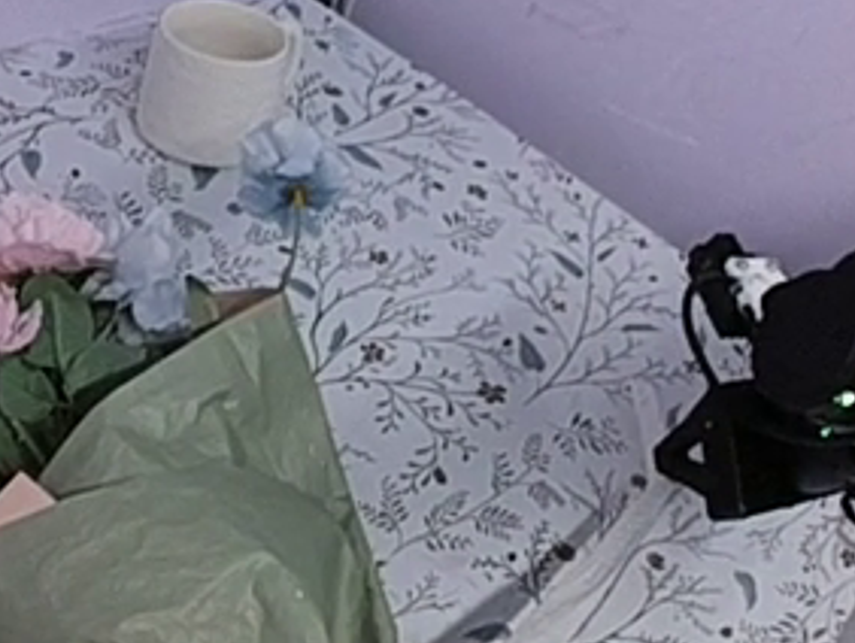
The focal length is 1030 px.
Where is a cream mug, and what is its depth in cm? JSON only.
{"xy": [219, 74], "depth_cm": 65.0}
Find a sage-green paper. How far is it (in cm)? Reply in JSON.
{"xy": [177, 635], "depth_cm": 33.9}
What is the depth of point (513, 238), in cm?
75.0
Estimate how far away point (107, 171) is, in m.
0.660
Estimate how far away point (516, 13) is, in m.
0.903
